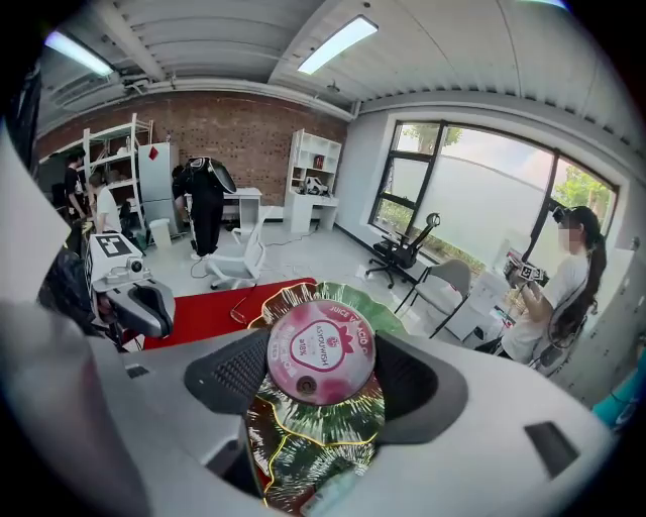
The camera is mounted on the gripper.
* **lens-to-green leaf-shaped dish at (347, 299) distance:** 20 cm
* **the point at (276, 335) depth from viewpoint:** 9 cm
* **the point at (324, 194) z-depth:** 310 cm
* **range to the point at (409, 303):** 181 cm
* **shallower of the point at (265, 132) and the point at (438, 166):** the point at (438, 166)
